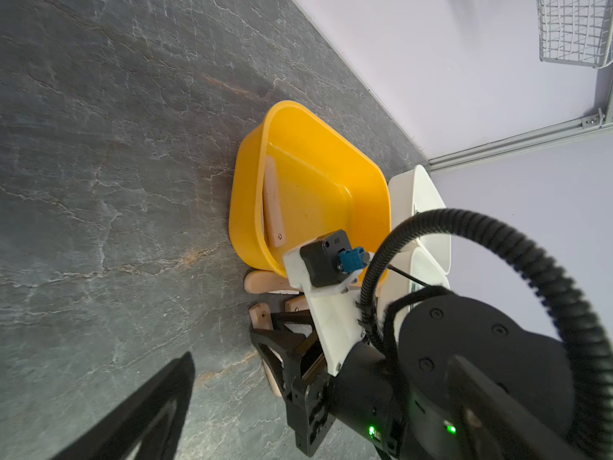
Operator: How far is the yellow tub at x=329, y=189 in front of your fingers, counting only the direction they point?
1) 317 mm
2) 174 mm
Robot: 1) 317 mm
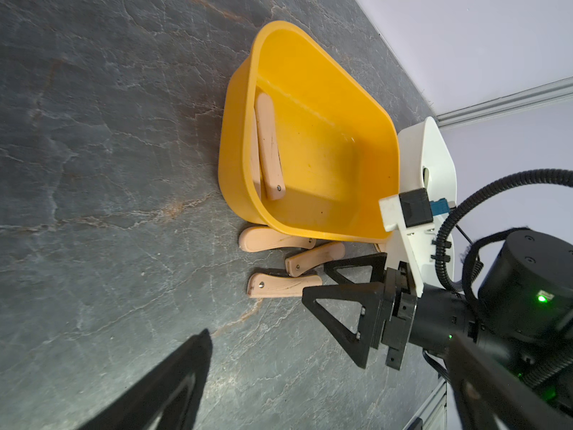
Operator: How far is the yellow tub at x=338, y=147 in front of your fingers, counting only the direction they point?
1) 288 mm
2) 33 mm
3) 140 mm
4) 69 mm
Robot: 1) 288 mm
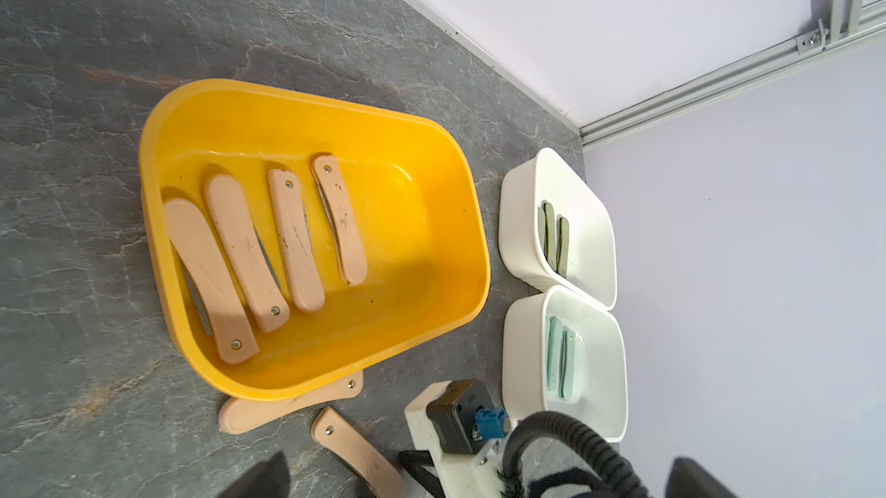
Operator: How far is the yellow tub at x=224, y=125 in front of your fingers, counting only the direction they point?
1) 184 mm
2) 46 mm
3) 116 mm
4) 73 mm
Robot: 1) 184 mm
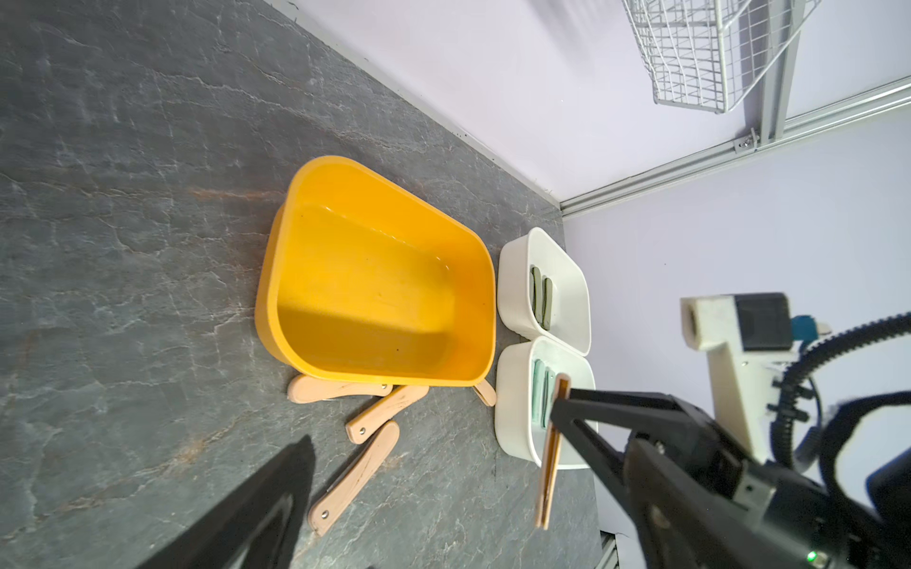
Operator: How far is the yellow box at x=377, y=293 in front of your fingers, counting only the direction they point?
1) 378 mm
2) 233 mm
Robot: 2) 233 mm
